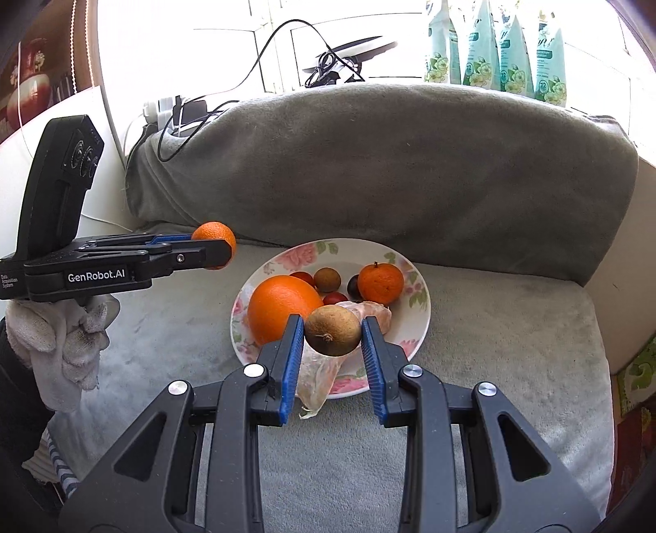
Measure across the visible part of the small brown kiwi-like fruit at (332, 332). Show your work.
True span ≈ 2.4 cm
Opposite edges: (332, 304), (332, 356)
Span in pixels = 356 − 304 = 52 px
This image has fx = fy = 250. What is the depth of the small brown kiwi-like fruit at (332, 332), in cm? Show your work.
Distance from the camera = focal length × true span ÷ span in pixels = 250 × 2.4 ÷ 52 = 11.5 cm
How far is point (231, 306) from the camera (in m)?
0.27
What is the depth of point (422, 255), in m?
0.27
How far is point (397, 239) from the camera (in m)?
0.28
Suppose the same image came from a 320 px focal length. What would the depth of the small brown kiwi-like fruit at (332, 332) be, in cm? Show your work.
Distance from the camera = focal length × true span ÷ span in pixels = 320 × 2.4 ÷ 52 = 14.8 cm
